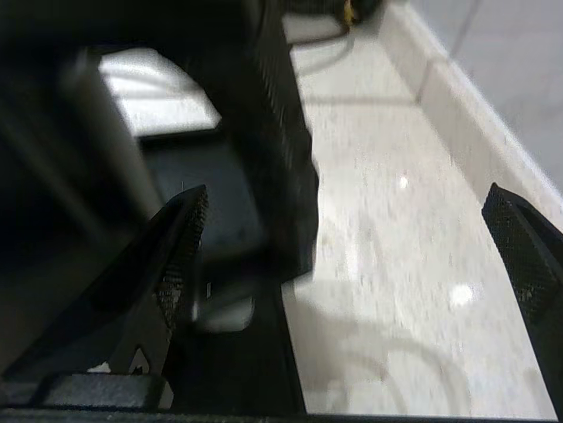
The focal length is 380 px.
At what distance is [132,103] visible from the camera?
0.315 meters

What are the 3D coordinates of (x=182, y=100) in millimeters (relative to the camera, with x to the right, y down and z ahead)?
(-82, -91, 323)

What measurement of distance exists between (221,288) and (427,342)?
0.125 metres

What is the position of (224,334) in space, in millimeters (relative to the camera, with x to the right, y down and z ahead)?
(-29, 65, 201)

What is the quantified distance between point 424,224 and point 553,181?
83mm

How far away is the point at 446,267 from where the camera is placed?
236mm

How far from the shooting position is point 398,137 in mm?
307

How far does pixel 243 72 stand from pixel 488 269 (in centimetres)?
21.6

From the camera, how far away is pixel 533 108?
223 mm

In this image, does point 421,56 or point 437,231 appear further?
point 421,56

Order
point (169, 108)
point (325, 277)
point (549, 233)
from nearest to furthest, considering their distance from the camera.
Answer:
point (549, 233) < point (325, 277) < point (169, 108)

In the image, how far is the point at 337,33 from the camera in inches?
15.56

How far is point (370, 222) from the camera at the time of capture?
25.7 centimetres

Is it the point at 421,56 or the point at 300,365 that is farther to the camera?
the point at 421,56

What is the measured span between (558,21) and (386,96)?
0.152m

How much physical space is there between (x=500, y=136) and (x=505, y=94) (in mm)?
28

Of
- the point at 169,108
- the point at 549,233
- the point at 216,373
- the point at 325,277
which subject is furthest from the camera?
the point at 169,108

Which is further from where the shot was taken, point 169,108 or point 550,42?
point 169,108

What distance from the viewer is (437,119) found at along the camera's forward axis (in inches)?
12.02

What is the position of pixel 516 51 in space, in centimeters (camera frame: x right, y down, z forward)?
(15.3, -10.4, 23.2)

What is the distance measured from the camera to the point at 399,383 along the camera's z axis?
19.5 cm

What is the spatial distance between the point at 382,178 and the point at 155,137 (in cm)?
16.7

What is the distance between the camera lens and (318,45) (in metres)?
0.383
